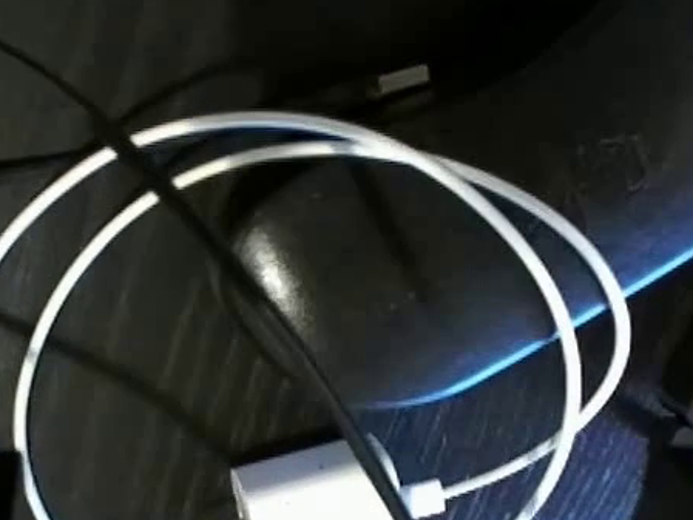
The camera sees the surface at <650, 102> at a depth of 28.4 centimeters.
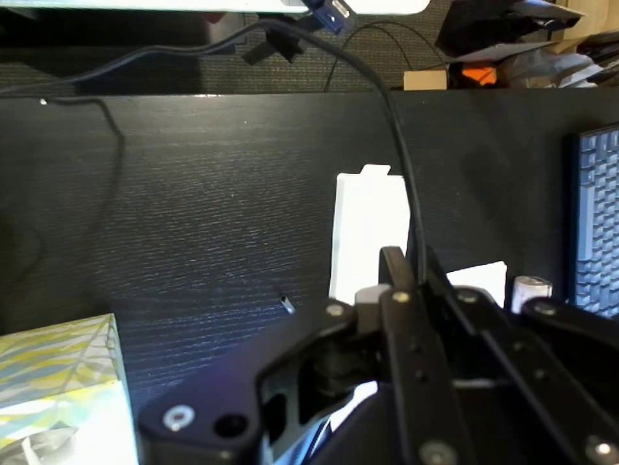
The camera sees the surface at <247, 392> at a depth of 9.2 centimeters.
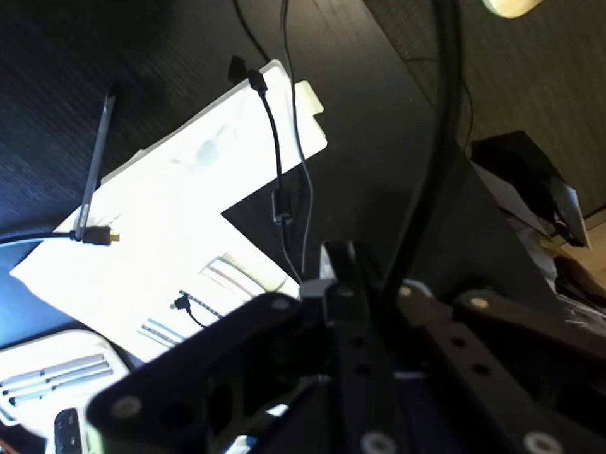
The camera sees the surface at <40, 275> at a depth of 48.9 centimeters.
